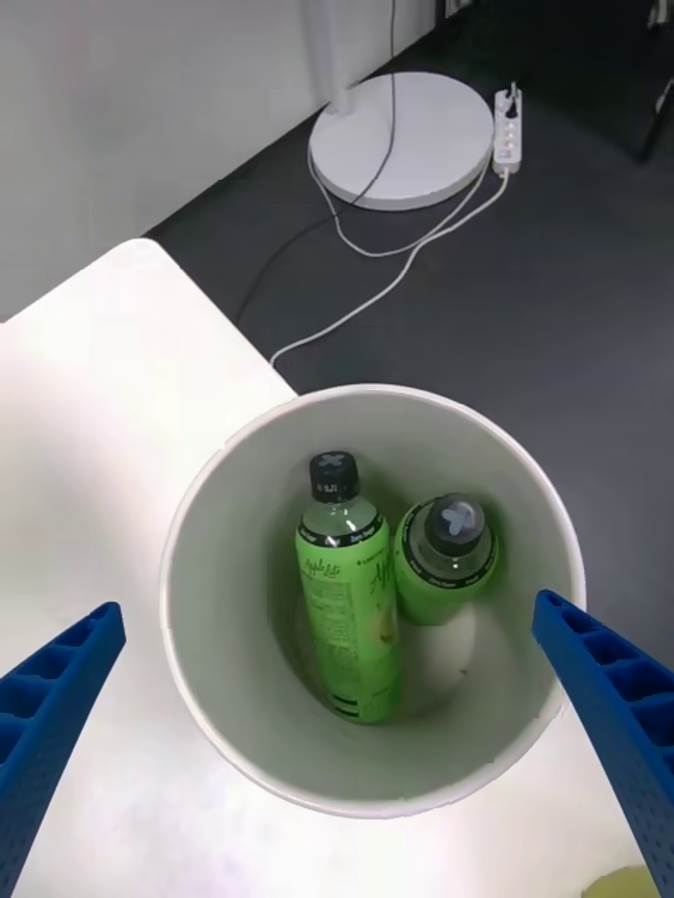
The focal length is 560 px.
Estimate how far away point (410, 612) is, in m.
0.43
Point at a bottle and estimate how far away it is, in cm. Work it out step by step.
Pixel: (341, 591)
Endpoints: (304, 592), (393, 583)
Size in the image = √((393 - 304)² + (592 - 583)²) = 89 px
Real size ≈ 6.1 cm
Distance from the camera = focal length · real size / size in the image = 560 · 6.1 / 89 = 38.4 cm
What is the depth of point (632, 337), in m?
1.35
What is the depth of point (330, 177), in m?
1.67
